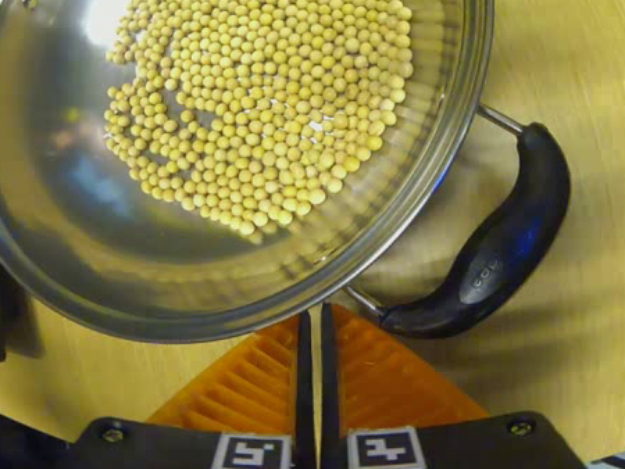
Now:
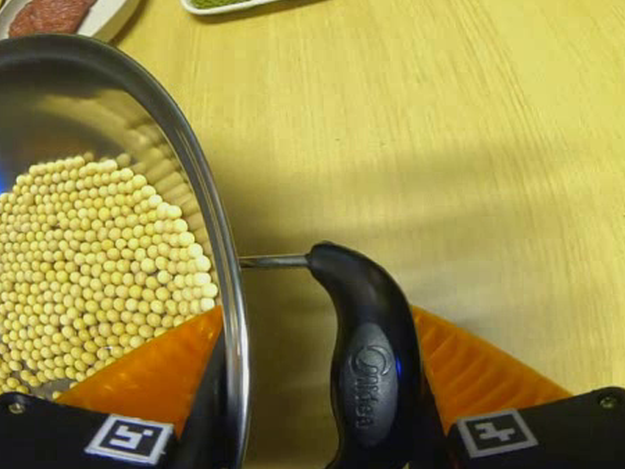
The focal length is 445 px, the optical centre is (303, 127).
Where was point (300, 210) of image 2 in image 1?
out of view
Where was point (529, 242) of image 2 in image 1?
out of view
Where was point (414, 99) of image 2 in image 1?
out of view
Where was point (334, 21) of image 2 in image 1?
out of view
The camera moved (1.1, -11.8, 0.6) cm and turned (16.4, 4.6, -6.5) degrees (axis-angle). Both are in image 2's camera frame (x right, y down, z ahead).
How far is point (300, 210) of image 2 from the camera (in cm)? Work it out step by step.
In image 1: out of view, so can't triangulate
Depth by eye ≈ 26.1 cm
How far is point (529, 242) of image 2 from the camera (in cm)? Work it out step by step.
In image 1: out of view, so can't triangulate
Depth by eye ≈ 21.6 cm
